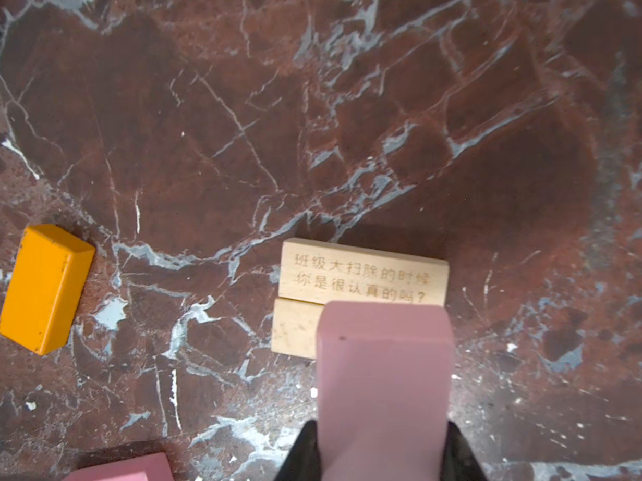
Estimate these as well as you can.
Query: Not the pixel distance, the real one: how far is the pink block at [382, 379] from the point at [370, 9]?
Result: approximately 14.9 cm
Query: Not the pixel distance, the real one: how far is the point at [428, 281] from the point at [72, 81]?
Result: approximately 20.3 cm
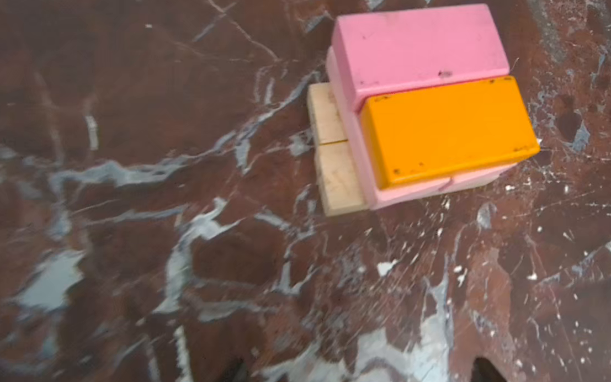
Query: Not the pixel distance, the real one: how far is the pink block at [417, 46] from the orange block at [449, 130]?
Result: approximately 3.0 cm
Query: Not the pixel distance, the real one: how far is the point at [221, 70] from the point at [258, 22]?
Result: approximately 2.9 cm
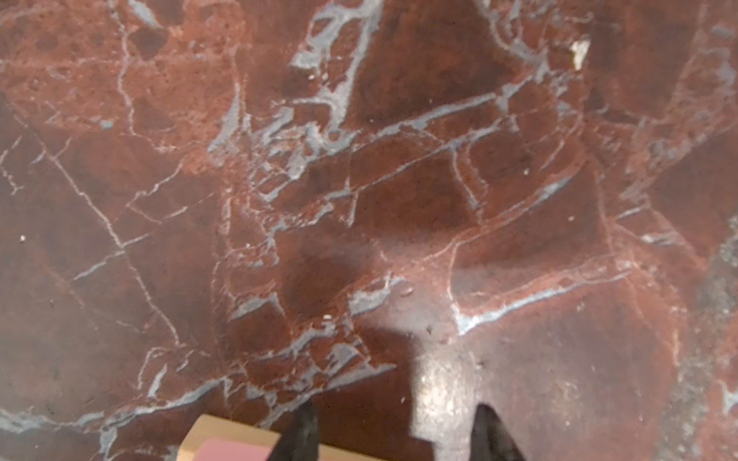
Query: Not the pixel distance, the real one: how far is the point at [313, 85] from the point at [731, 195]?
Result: approximately 11.2 cm
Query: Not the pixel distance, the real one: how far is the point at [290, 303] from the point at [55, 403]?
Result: approximately 8.7 cm
